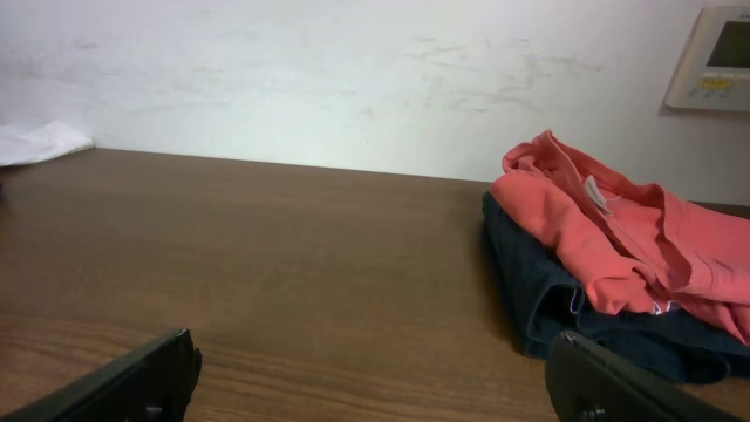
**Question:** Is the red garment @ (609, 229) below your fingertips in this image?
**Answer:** no

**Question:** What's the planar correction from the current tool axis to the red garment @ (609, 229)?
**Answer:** 8.1 inches to the right, 3.2 inches down

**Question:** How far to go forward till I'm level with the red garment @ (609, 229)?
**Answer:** around 8.8 inches

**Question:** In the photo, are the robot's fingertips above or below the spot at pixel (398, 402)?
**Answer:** above

